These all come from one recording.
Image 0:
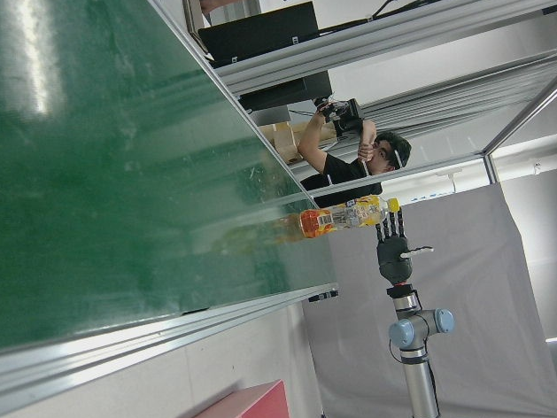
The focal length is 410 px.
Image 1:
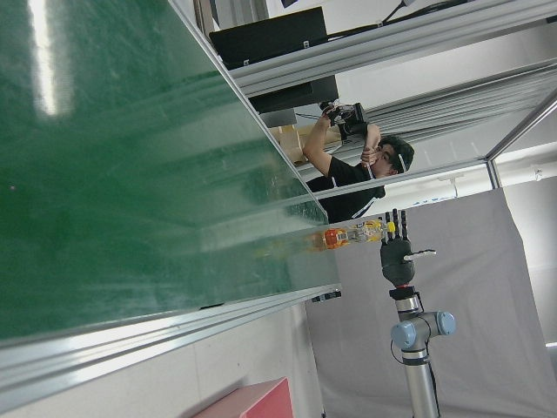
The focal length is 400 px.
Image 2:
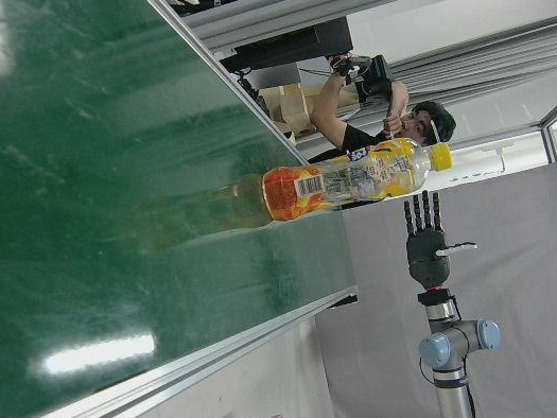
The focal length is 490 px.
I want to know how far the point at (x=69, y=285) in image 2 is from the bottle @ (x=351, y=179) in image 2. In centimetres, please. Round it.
About 43 centimeters.

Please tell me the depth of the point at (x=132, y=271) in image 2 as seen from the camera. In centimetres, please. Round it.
About 25 centimeters.

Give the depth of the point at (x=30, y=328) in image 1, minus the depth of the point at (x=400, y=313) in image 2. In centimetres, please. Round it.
-150 centimeters.

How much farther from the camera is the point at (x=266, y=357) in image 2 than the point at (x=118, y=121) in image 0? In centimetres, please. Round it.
87 centimeters.

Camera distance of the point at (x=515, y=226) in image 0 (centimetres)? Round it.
About 162 centimeters.

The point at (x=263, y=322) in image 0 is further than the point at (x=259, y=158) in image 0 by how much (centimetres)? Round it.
About 52 centimeters.

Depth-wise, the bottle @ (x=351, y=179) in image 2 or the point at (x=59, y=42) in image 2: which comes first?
The point at (x=59, y=42) in image 2.

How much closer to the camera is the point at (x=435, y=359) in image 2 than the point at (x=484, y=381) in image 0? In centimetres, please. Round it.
43 centimeters.

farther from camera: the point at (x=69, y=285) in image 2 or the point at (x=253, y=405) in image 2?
The point at (x=253, y=405) in image 2.

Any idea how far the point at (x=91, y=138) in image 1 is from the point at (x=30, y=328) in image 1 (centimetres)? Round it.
About 8 centimeters.

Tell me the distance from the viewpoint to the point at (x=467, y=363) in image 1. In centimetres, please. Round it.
About 159 centimeters.

